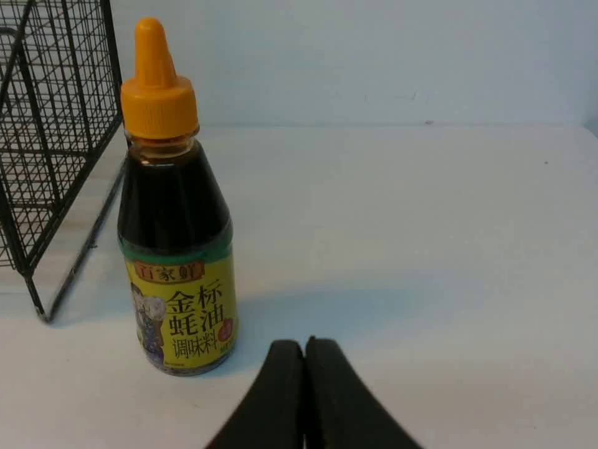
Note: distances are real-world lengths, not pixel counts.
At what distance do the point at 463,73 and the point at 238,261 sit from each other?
1.053 feet

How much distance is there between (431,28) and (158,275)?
397mm

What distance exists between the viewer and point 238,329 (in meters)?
0.340

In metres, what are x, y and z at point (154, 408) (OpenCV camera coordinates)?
(-0.078, 0.100, 0.303)

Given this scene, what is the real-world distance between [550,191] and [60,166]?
420mm

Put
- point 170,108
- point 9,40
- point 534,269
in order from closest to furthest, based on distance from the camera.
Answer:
1. point 170,108
2. point 534,269
3. point 9,40

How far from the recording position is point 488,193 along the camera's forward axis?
1.633 ft

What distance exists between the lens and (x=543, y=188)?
0.505 meters

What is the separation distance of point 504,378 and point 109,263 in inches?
10.84

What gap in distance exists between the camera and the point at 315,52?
55.8 centimetres

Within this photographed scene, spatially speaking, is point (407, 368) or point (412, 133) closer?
point (407, 368)

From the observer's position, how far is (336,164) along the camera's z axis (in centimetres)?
53.8

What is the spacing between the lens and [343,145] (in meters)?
0.571

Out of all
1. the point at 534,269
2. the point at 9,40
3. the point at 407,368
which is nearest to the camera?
the point at 407,368

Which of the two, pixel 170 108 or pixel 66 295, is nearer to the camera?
pixel 170 108

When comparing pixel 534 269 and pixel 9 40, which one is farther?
pixel 9 40

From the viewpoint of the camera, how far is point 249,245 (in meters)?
0.429

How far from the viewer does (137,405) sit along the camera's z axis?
1.002 feet

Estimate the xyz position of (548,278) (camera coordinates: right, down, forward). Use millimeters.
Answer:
(175, 38, 403)

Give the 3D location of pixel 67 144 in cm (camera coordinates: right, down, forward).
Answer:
(-20.8, -7.2, 50.8)

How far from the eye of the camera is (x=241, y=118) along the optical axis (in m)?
0.598

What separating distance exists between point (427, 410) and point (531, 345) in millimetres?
88

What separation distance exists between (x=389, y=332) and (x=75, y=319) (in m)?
0.201
